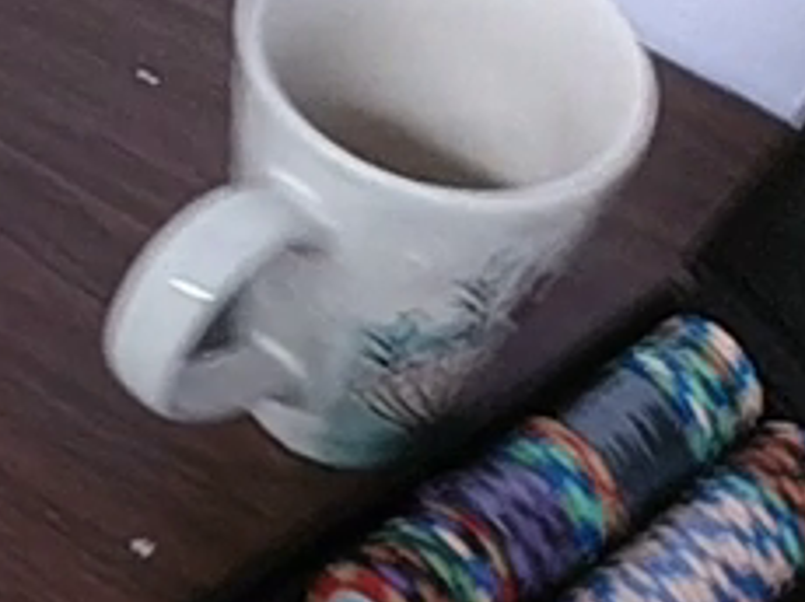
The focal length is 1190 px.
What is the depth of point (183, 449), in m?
0.347
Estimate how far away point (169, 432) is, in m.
0.349
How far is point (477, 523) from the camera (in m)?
0.295
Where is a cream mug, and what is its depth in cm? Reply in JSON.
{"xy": [446, 99], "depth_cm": 30.0}
